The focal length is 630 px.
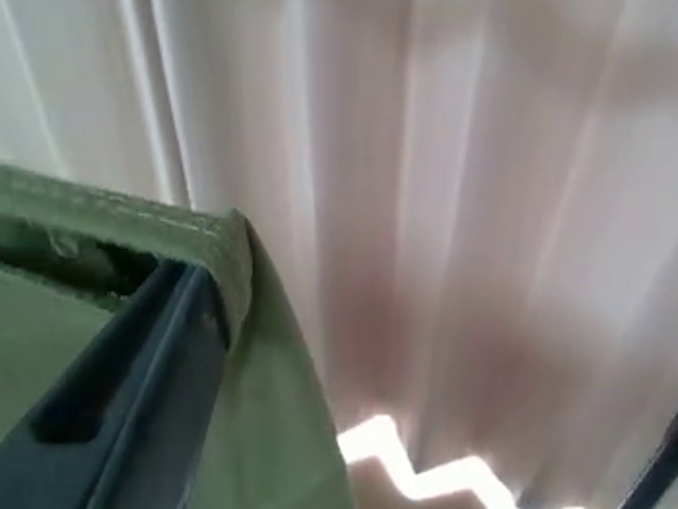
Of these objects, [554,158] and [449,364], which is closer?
[554,158]

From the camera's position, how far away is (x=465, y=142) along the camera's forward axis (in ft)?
1.99

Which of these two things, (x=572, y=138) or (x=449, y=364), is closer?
(x=572, y=138)

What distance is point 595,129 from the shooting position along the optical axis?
55.8cm

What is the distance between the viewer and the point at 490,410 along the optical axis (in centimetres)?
92.9

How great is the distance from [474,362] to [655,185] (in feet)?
1.22

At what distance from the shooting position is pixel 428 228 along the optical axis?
702mm

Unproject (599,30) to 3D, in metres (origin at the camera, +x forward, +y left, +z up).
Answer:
(0.492, -0.211, 0.182)

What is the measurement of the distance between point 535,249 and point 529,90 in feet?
0.67

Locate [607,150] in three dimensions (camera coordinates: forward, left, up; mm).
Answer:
(569, -252, 98)

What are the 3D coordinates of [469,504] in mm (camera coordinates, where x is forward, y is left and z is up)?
(1030, -219, -420)

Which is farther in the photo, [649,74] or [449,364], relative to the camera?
[449,364]

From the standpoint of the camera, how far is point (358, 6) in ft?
1.80

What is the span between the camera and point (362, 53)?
57.8cm

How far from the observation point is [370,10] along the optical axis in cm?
54.7

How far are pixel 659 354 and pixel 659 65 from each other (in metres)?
0.40

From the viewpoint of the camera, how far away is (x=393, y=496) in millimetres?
1046

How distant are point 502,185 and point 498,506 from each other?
25.23 inches

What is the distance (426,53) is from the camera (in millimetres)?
555

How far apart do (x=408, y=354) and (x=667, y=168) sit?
0.45 metres

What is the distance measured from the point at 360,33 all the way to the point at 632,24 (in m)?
0.23
